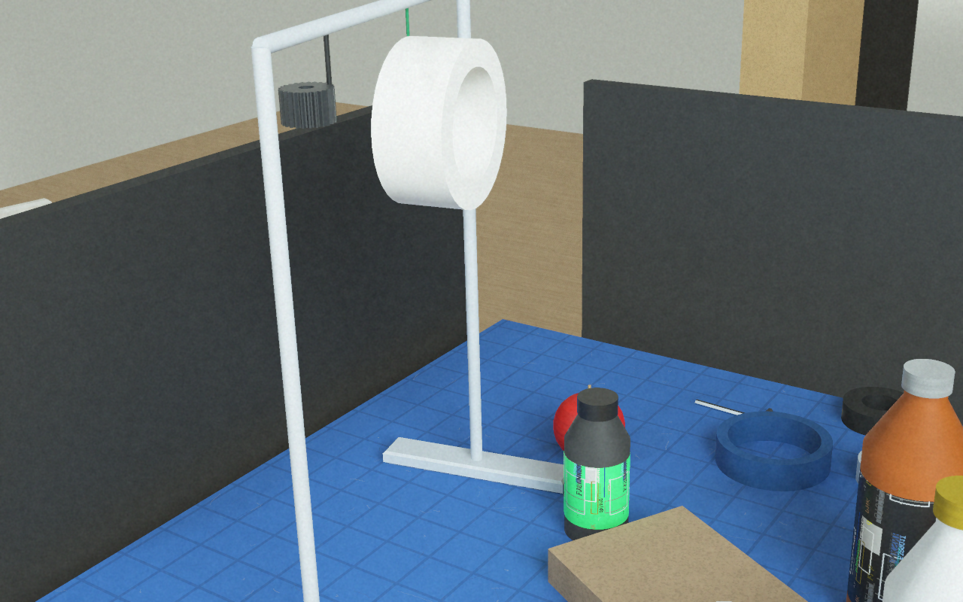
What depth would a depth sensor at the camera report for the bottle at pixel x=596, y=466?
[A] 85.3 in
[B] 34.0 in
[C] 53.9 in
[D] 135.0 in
B
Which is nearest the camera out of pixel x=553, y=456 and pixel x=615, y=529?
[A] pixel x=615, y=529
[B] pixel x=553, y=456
A
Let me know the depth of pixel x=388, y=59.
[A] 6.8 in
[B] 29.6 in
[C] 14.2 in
B
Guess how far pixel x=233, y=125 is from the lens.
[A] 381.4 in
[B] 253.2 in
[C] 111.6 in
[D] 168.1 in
B
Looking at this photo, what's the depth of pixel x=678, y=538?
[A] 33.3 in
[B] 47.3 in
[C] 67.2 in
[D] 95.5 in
A
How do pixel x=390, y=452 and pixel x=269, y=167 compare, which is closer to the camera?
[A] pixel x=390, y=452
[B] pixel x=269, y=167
B
